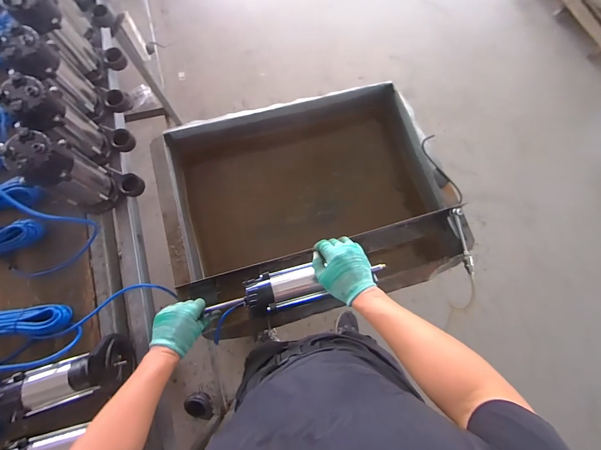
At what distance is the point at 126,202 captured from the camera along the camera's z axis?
30.00 inches

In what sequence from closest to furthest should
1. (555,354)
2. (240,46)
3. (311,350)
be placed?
(311,350) < (555,354) < (240,46)

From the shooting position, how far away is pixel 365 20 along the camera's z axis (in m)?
1.724

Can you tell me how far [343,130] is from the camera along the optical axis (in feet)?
3.339

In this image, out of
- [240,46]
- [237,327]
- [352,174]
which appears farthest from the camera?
[240,46]

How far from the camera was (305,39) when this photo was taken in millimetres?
1792

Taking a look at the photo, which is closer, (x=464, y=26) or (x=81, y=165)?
(x=81, y=165)

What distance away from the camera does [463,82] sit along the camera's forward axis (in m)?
1.622

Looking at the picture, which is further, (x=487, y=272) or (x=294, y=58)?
(x=294, y=58)

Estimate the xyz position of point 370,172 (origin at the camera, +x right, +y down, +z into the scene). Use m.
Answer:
(0.253, -0.192, 1.073)

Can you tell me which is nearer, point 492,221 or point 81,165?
point 81,165

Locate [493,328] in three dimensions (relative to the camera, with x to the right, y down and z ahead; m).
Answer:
(1.019, 0.549, 1.562)

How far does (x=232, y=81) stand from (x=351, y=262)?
5.042 ft

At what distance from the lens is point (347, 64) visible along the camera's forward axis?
1.830 metres

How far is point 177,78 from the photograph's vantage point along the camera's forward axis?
68.12 inches

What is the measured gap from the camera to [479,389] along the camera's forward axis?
39.3cm

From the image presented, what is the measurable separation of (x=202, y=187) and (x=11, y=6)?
1.954 ft

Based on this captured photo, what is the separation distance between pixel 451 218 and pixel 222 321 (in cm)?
62.2

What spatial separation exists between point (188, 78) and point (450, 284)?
5.984 ft

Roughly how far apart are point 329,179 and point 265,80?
38.93 inches

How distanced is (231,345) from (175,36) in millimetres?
1843

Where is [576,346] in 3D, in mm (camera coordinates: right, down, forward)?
(1421, 626, 1523)

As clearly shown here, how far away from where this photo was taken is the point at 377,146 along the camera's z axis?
3.418ft
